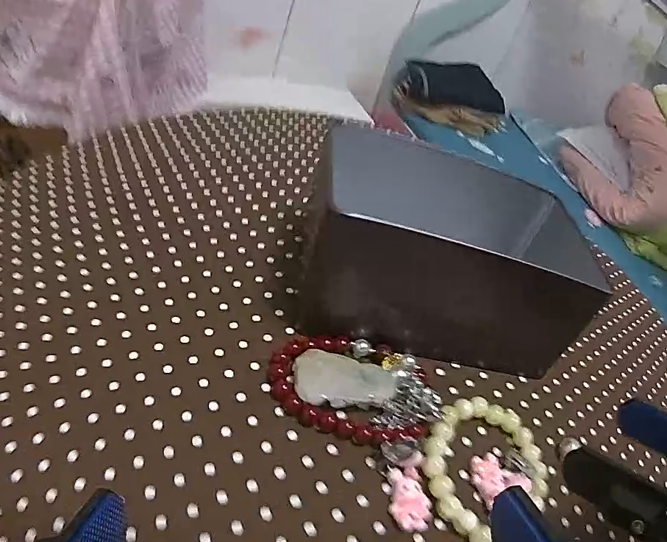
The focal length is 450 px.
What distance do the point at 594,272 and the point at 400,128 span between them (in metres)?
1.315

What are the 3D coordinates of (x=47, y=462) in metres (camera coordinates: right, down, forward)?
(-0.105, 0.065, 0.132)

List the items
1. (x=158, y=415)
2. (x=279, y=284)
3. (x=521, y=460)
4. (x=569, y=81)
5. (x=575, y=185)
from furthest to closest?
(x=569, y=81)
(x=575, y=185)
(x=279, y=284)
(x=521, y=460)
(x=158, y=415)

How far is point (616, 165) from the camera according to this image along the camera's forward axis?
1292 mm

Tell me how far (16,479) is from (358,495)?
0.131 m

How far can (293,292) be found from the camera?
230 mm

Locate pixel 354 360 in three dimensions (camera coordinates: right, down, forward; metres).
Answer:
(0.009, 0.039, 0.195)

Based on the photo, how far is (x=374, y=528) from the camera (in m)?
0.147

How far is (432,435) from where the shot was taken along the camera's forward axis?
18.2cm

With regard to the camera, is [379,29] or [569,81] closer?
[379,29]

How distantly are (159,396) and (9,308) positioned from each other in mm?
92

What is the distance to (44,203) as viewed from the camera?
0.779ft

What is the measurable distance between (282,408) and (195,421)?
0.117 ft

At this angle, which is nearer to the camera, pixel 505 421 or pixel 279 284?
pixel 505 421

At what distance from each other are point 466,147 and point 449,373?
122.3 centimetres

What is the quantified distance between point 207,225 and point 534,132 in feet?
5.604

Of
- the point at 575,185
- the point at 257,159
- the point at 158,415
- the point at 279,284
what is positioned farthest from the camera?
the point at 575,185

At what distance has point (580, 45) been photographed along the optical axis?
1507 millimetres

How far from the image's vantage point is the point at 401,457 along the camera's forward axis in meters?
0.162

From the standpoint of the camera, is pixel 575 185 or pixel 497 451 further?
pixel 575 185

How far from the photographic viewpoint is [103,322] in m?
0.185

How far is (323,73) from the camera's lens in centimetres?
151.4

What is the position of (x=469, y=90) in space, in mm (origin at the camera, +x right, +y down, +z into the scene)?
(439, -607, 1367)
